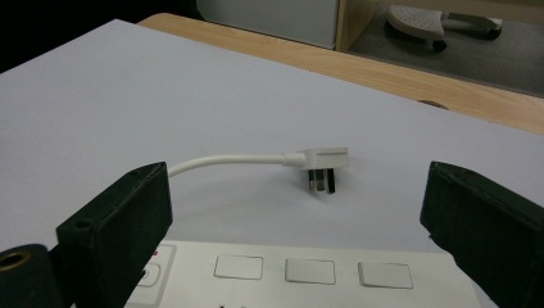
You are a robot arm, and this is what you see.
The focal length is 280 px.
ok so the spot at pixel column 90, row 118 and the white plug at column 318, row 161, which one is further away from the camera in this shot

The spot at pixel column 90, row 118.

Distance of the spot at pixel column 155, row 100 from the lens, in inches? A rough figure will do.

13 inches.

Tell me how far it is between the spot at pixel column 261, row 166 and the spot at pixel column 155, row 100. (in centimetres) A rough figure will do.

17 centimetres.

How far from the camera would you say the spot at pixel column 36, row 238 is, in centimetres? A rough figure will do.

22 centimetres.

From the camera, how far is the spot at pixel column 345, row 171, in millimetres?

248 millimetres.

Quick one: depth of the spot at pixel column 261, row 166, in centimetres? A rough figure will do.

26 centimetres.

